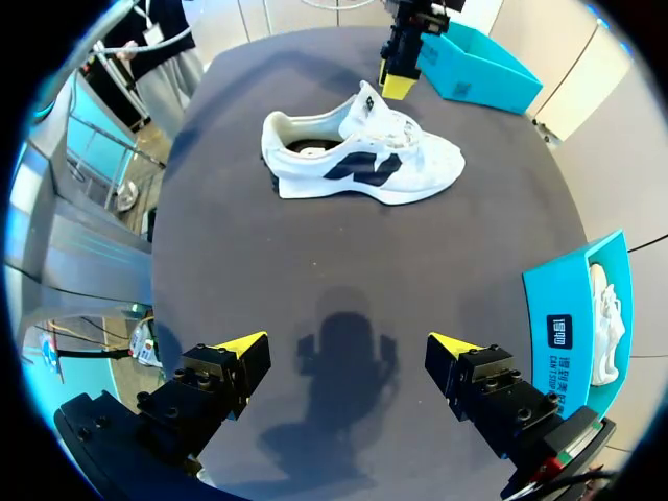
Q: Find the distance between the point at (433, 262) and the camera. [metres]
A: 0.293m.
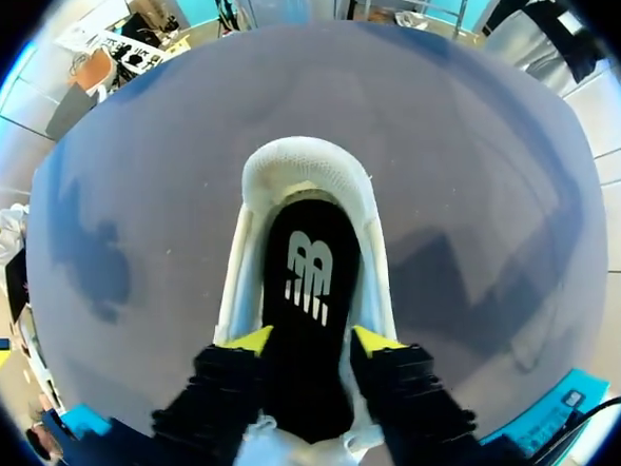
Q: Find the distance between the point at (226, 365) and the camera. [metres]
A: 0.067m.
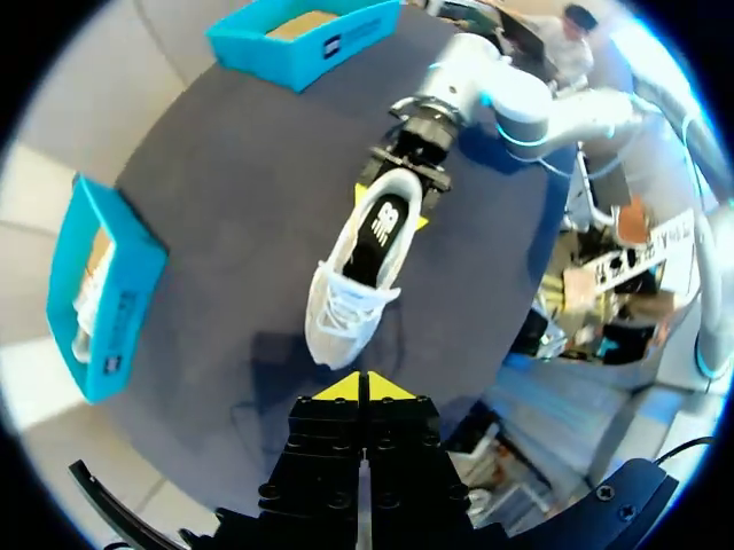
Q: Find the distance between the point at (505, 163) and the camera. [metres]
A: 0.422m.
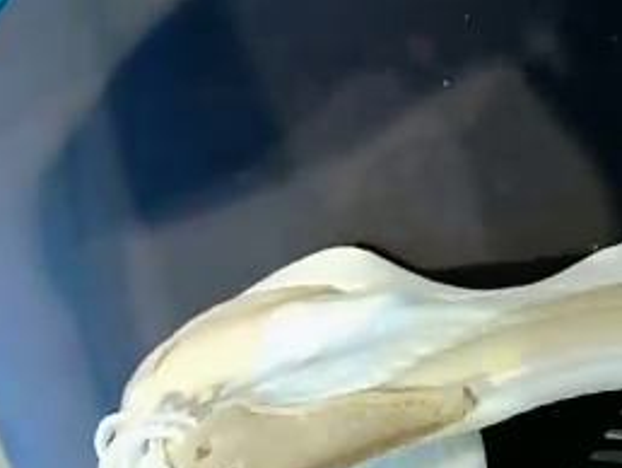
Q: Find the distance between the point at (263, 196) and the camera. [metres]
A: 0.206m.
